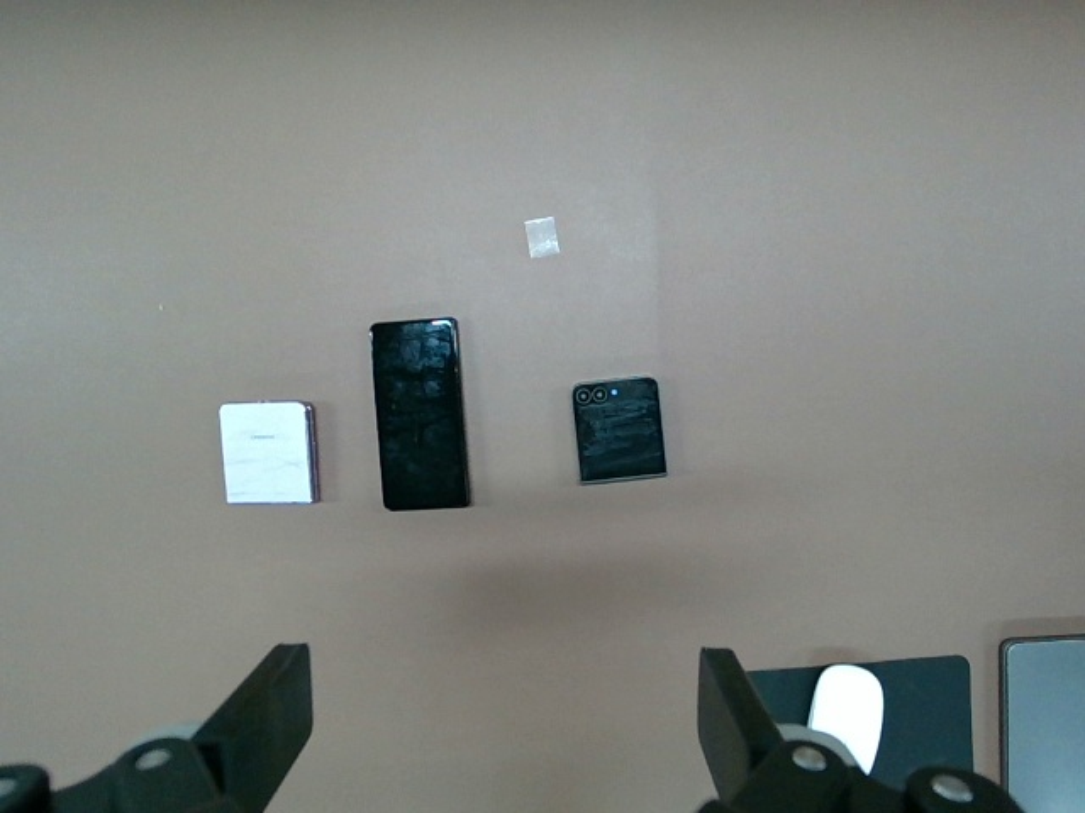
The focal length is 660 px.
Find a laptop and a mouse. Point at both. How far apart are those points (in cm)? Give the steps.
Laptop: at (1045, 720), depth ≈ 54.9 cm
Mouse: at (846, 710), depth ≈ 54.0 cm
Offset across the image ≈ 17.1 cm
Depth offset = 54.9 - 54.0 = 0.9 cm
Total distance = √(offset across the image² + depth offset²) = √(17.1² + 0.9²) = 17.1 cm
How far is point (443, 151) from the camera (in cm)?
52.6
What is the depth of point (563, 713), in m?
0.568
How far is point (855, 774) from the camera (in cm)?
10.1
